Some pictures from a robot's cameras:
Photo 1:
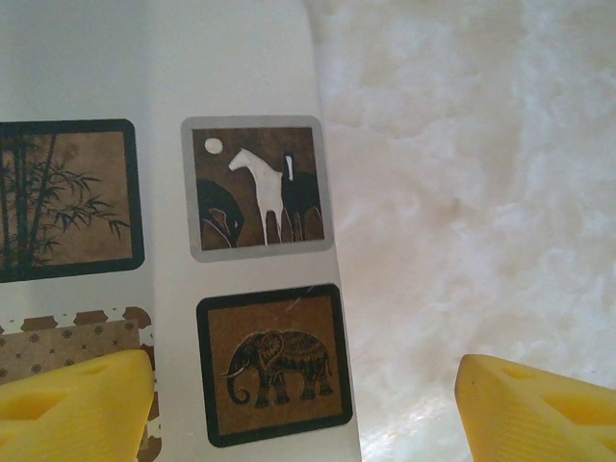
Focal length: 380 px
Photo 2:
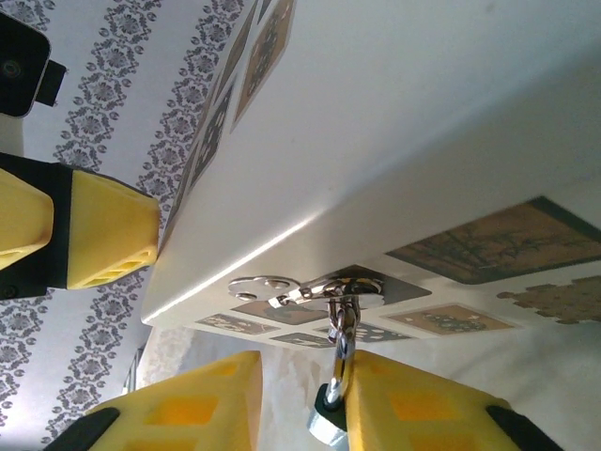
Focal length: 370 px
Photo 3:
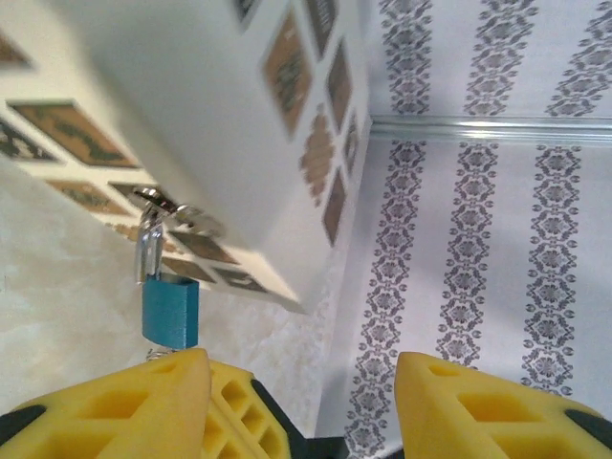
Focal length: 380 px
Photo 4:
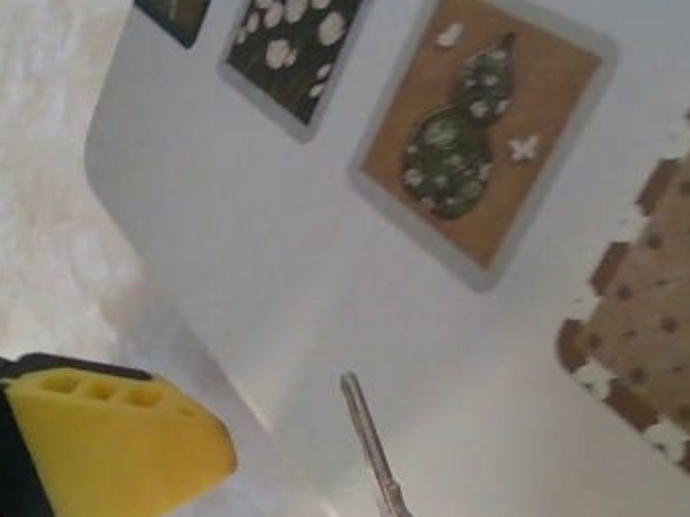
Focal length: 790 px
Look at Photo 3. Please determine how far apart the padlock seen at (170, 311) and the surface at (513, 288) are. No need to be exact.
0.66 meters

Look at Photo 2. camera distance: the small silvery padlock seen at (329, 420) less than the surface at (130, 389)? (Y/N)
Y

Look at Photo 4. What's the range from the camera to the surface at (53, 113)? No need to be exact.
0.45 meters

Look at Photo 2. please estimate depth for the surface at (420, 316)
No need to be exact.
0.10 meters

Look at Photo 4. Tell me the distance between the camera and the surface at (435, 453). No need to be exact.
0.12 meters

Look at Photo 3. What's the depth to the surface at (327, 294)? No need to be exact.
0.57 meters

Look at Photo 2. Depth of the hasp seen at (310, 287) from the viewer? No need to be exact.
0.08 meters

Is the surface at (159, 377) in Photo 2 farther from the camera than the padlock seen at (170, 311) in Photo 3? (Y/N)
Y

